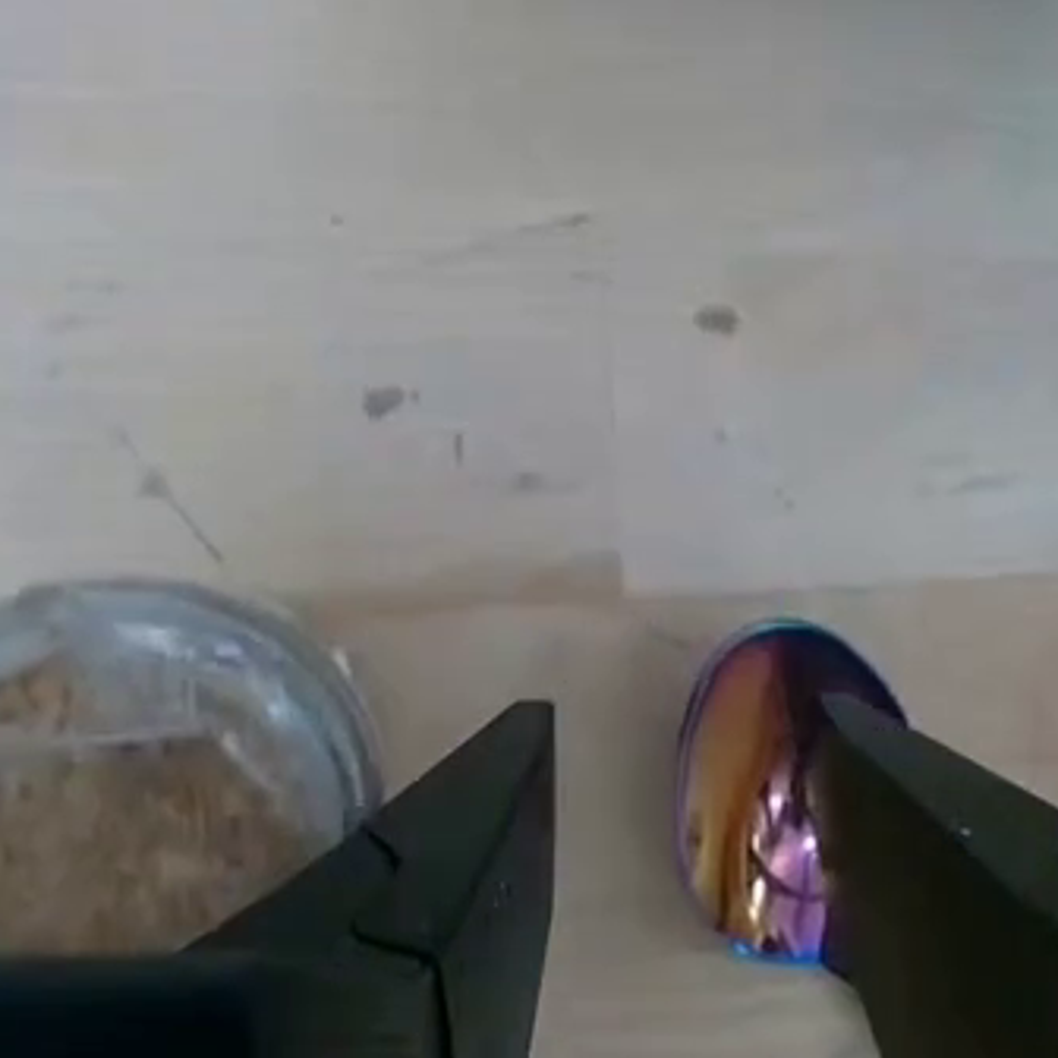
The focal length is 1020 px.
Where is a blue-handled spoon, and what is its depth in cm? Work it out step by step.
Location: (754, 801)
Edges: (717, 930), (826, 631)
Apparent size = sqrt((826 - 717)^2 + (930 - 631)^2) = 318 px
Physical size: about 3.7 cm
Depth = focal length * physical size / apparent size = 1020 * 3.7 / 318 = 11.9 cm
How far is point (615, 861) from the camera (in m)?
0.131
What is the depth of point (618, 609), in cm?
13.3
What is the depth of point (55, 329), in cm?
12.0
